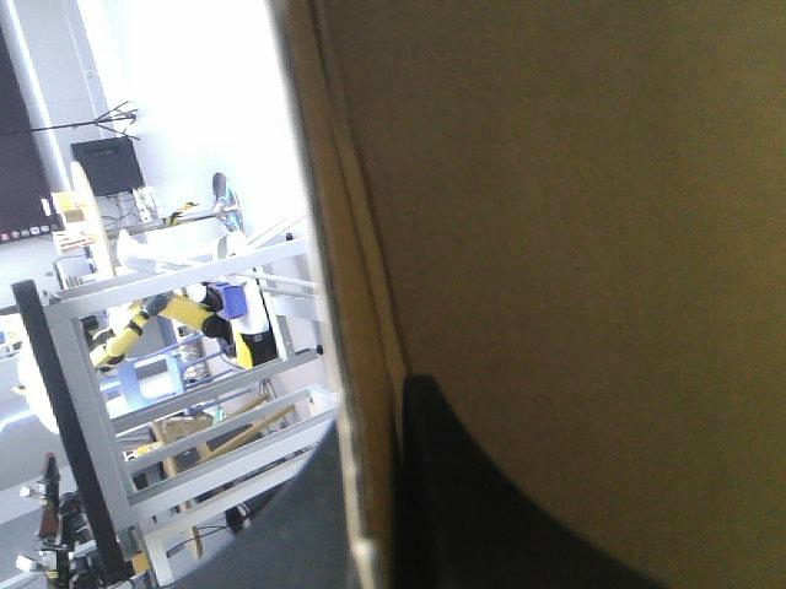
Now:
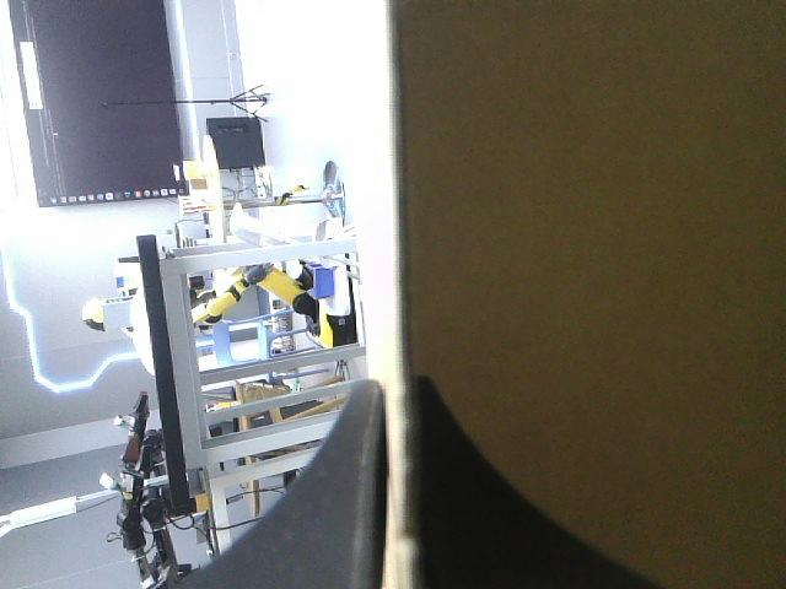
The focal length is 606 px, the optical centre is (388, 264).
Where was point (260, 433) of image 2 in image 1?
[193, 475]
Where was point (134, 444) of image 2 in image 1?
[49, 515]
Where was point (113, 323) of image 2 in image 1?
[2, 384]
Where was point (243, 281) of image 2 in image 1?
[143, 314]
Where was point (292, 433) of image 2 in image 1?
[228, 467]
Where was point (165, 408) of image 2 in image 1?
[77, 466]
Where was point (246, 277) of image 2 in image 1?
[145, 309]
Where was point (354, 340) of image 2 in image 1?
[275, 355]
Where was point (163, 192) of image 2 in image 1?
[34, 230]
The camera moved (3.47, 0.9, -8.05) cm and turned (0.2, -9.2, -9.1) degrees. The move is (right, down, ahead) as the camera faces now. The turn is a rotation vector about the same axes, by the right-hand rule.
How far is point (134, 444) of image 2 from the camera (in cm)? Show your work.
Match in image 1: (49, 515)
Lens distortion: small
With the camera's turn undone = (49, 515) rotated by (-0.2, 9.2, 9.1) degrees = (135, 453)
Shift in y = 453 - 444 = 9 px, too small to triangulate
Depth by eye ≈ 235.5 cm
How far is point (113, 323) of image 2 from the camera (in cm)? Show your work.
Match in image 1: (2, 384)
Lens distortion: small
With the camera's turn undone = (2, 384) rotated by (-0.2, 9.2, 9.1) degrees = (114, 326)
Shift in y = 326 - 323 = 3 px, too small to triangulate
Depth by eye ≈ 327.8 cm
